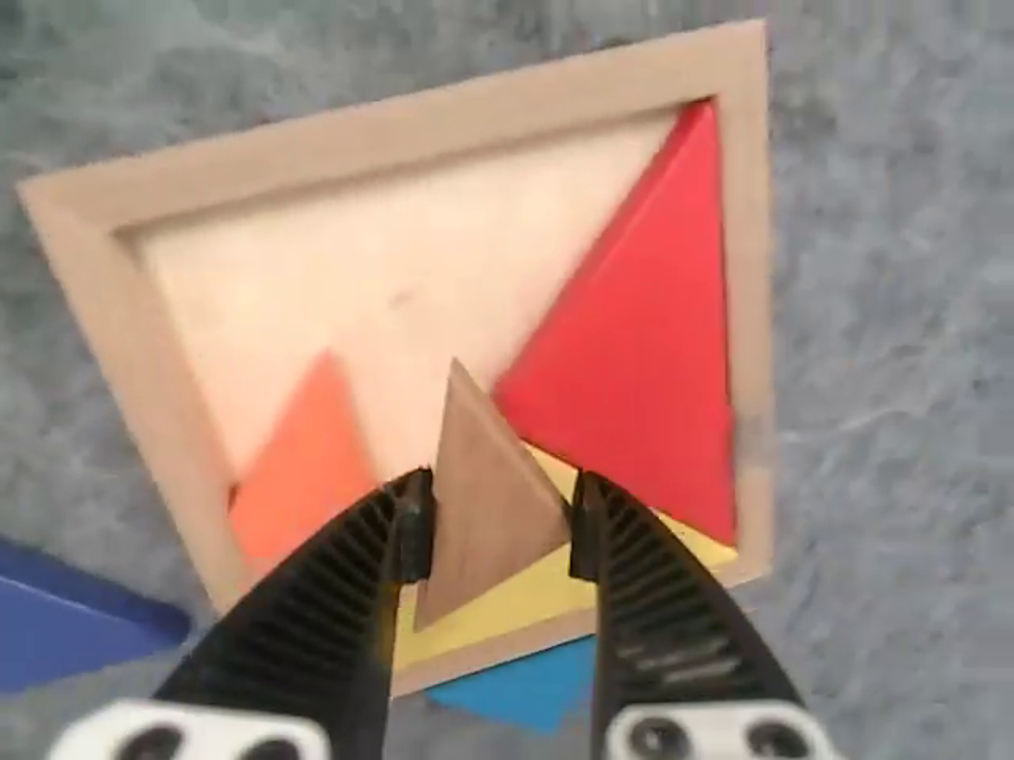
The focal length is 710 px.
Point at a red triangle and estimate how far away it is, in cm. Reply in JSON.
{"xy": [634, 349], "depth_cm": 13.9}
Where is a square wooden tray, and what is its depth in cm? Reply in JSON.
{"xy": [95, 301], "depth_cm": 11.3}
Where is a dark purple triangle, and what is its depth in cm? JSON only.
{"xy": [64, 610], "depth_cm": 13.1}
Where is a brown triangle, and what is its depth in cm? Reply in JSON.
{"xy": [480, 531], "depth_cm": 12.3}
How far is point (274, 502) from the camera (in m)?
0.14
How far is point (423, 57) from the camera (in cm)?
12.0
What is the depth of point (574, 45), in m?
0.12
